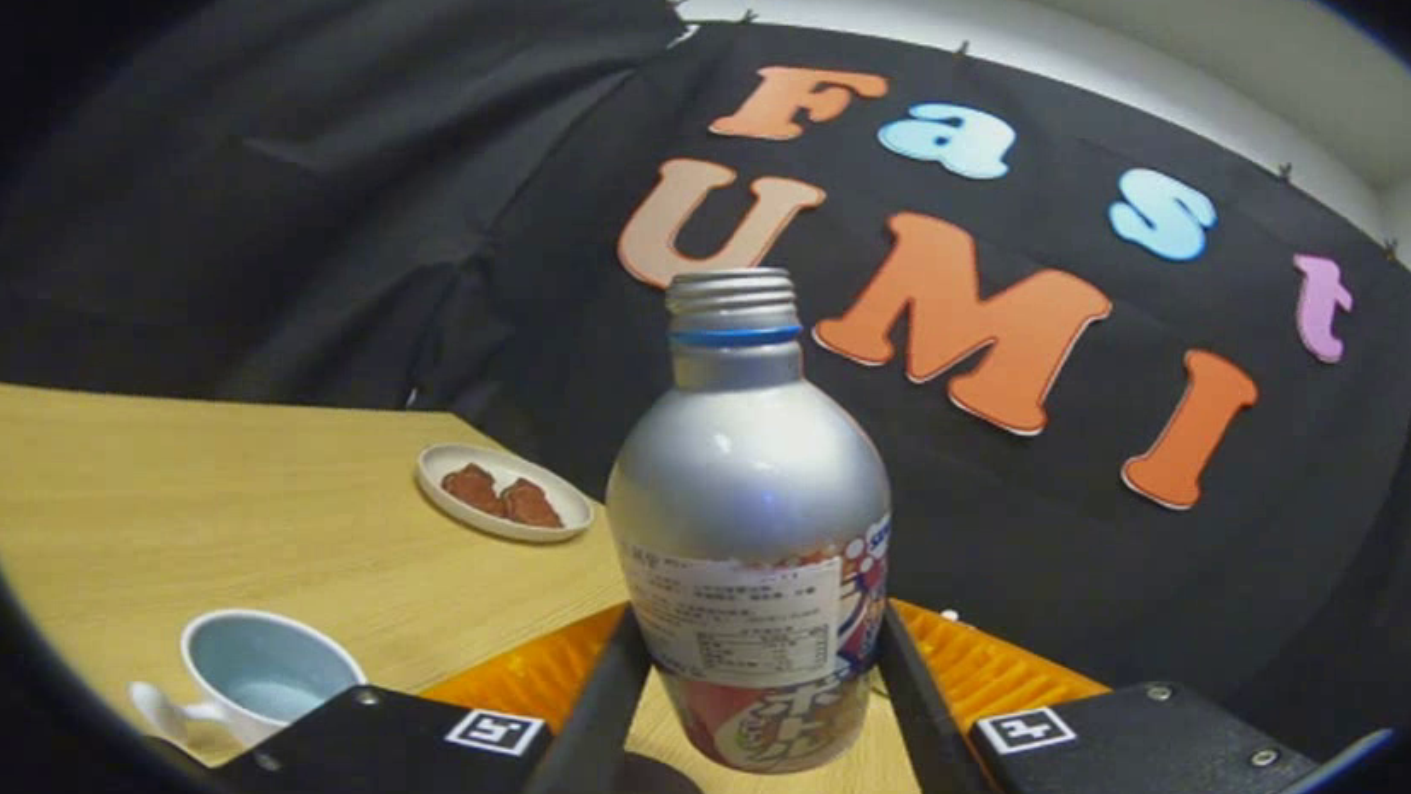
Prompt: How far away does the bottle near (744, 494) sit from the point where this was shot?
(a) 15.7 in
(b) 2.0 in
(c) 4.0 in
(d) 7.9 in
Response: (c) 4.0 in

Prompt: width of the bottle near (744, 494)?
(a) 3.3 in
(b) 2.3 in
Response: (b) 2.3 in

